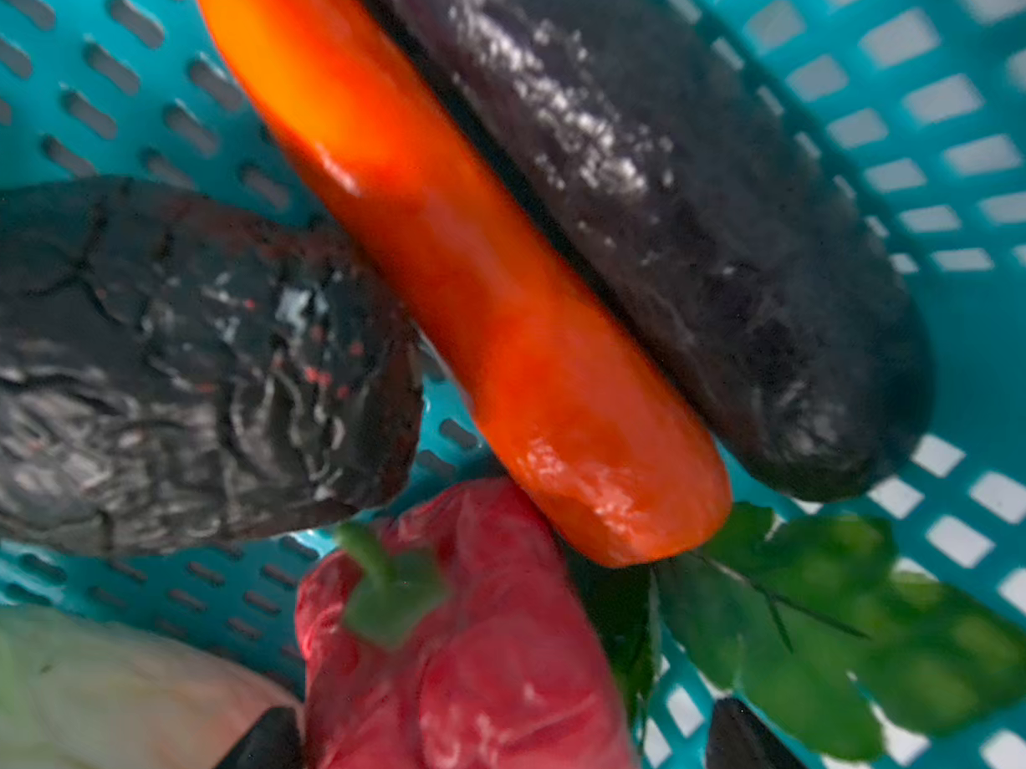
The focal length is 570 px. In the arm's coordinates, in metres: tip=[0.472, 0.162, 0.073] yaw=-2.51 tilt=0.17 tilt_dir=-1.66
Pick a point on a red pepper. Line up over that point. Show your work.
Red pepper: pixel (468, 744)
Where the gripper would land: (490, 733)
Offset right in the image ≈ -0.004 m
Offset up in the image ≈ 0.004 m
Image right, in the arm's axes = (cos(yaw), sin(yaw)) = (cos(-2.51), sin(-2.51)) = (-0.807, -0.590)
Image up, in the arm's axes = (-sin(yaw), cos(yaw)) = (0.590, -0.807)
Move = offset right × image right + offset up × image up = -0.004 × (-0.807, -0.590) + 0.004 × (0.590, -0.807) = (0.006, -0.001) m
Goal = tip + move = (0.472, 0.162) + (0.006, -0.001) = (0.478, 0.161) m
Length of the move = √(0.006² + (-0.001)²) = 0.006 m
Lined up already (within 0.02 m)? 0.006 < 0.02, so yes
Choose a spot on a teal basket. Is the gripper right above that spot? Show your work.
Teal basket: pixel (1020, 50)
Where the gripper would land: (490, 733)
Offset right in the image ≈ 0.065 m
Offset up in the image ≈ 0.095 m
Image right, in the arm's axes = (cos(yaw), sin(yaw)) = (cos(-2.51), sin(-2.51)) = (-0.807, -0.590)
Image up, in the arm's axes = (-sin(yaw), cos(yaw)) = (0.590, -0.807)
Move = offset right × image right + offset up × image up = 0.065 × (-0.807, -0.590) + 0.095 × (0.590, -0.807) = (0.004, -0.115) m
Goal = tip + move = (0.472, 0.162) + (0.004, -0.115) = (0.476, 0.047) m
Length of the move = √(0.004² + (-0.115)²) = 0.115 m
Lined up (within 0.02 m)? 0.115 ≥ 0.02, so no
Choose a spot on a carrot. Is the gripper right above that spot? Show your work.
Carrot: pixel (602, 444)
Where the gripper would land: (490, 733)
Offset right in the image ≈ 0.021 m
Offset up in the image ≈ 0.040 m
Image right, in the arm's axes = (cos(yaw), sin(yaw)) = (cos(-2.51), sin(-2.51)) = (-0.807, -0.590)
Image up, in the arm's axes = (-sin(yaw), cos(yaw)) = (0.590, -0.807)
Move = offset right × image right + offset up × image up = 0.021 × (-0.807, -0.590) + 0.040 × (0.590, -0.807) = (0.007, -0.045) m
Goal = tip + move = (0.472, 0.162) + (0.007, -0.045) = (0.479, 0.117) m
Length of the move = √(0.007² + (-0.045)²) = 0.046 m
Lined up (within 0.02 m)? 0.046 ≥ 0.02, so no
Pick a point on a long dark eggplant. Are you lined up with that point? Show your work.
Long dark eggplant: pixel (736, 259)
Where the gripper would land: (490, 733)
Offset right in the image ≈ 0.041 m
Offset up in the image ≈ 0.070 m
Image right, in the arm's axes = (cos(yaw), sin(yaw)) = (cos(-2.51), sin(-2.51)) = (-0.807, -0.590)
Image up, in the arm's axes = (-sin(yaw), cos(yaw)) = (0.590, -0.807)
Move = offset right × image right + offset up × image up = 0.041 × (-0.807, -0.590) + 0.070 × (0.590, -0.807) = (0.008, -0.081) m
Goal = tip + move = (0.472, 0.162) + (0.008, -0.081) = (0.480, 0.081) m
Length of the move = √(0.008² + (-0.081)²) = 0.081 m
Lined up (within 0.02 m)? 0.081 ≥ 0.02, so no
